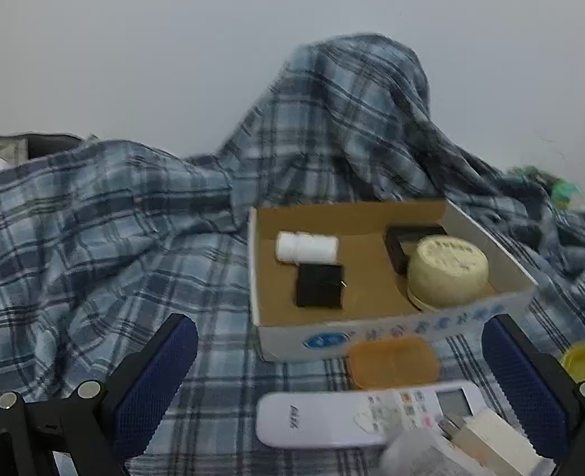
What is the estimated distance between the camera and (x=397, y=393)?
197 mm

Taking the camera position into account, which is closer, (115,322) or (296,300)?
(115,322)

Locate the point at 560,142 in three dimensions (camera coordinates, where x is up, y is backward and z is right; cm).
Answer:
(19.9, -54.9, 56.4)

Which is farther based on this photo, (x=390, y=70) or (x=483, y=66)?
(x=483, y=66)

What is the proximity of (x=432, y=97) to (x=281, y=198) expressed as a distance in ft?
1.049

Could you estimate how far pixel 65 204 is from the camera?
1.047 feet

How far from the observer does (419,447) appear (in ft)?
0.465

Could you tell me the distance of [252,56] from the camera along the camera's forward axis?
0.439 meters

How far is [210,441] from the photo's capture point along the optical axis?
18.6cm

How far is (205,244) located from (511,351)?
0.305 m

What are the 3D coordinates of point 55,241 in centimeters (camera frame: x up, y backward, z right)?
(-0.8, -29.3, -24.6)

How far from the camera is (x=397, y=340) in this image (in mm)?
239

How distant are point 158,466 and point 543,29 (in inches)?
31.50

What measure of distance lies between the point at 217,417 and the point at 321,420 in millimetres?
69

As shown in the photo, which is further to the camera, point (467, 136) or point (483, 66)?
point (467, 136)

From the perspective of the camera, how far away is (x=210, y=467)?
0.556 feet

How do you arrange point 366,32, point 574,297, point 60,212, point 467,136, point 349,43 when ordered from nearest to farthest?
point 574,297, point 60,212, point 349,43, point 366,32, point 467,136

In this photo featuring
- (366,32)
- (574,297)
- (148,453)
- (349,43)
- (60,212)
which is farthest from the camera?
(366,32)

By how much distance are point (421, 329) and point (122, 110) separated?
488 millimetres

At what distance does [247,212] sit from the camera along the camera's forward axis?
14.58 inches

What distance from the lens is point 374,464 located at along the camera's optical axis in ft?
0.554

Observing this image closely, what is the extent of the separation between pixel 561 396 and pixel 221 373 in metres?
0.221

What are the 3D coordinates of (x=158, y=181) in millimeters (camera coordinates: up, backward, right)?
(61, -366, -153)
